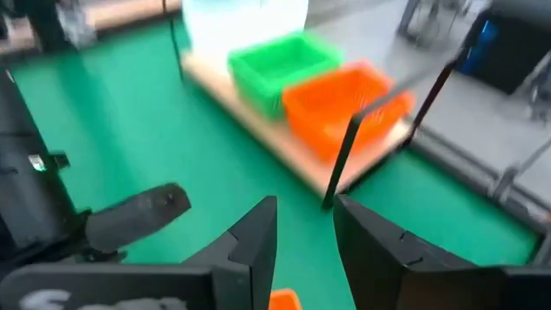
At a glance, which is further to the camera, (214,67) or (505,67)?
(505,67)

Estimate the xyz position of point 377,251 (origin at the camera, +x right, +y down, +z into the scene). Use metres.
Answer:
(0.025, 0.024, 0.069)

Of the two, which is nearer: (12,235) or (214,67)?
(12,235)

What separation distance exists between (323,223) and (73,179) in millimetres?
364

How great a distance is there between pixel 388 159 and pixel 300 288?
0.246m

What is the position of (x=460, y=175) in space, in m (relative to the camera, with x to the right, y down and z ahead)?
(0.280, 0.031, 0.419)

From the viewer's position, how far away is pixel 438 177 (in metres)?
0.428

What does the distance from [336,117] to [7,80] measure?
364 mm

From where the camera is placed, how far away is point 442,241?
363mm

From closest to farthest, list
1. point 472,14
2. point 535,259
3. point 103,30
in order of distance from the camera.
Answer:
point 535,259 < point 103,30 < point 472,14

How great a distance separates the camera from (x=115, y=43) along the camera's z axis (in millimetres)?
637

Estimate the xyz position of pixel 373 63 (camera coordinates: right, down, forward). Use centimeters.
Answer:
(73.1, -68.5, 208.7)

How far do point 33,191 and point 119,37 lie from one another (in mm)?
615

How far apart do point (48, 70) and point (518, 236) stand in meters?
0.856

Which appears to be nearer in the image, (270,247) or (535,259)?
(270,247)

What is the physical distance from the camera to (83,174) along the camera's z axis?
415 mm

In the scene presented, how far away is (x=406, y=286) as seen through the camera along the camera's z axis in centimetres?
5.7

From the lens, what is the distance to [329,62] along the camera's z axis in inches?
16.69

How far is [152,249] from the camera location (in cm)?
34.8

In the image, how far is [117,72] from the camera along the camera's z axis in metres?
0.571

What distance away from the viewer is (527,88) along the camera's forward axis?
1929 millimetres

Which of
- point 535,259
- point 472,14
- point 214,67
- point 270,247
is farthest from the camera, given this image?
point 472,14

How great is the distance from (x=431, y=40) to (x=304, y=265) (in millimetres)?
2560
